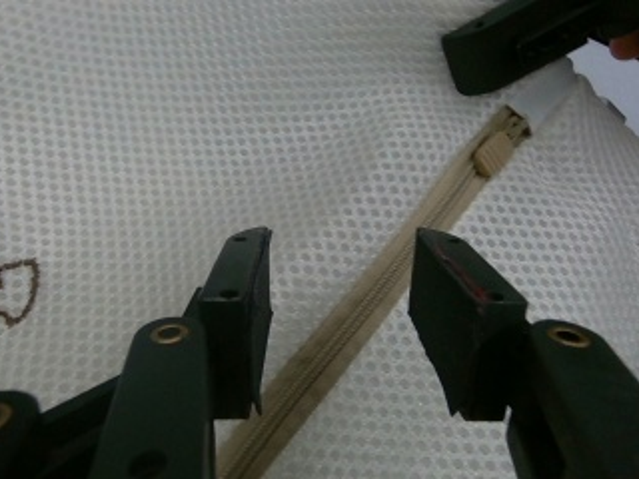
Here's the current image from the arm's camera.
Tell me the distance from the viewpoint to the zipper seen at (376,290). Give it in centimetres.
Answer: about 15 cm
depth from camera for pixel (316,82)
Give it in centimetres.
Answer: about 17 cm
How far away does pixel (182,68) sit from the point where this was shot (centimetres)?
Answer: about 17 cm
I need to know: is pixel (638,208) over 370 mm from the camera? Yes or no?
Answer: no
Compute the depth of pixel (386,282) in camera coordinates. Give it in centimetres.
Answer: about 15 cm
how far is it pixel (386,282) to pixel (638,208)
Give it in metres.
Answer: about 0.11 m
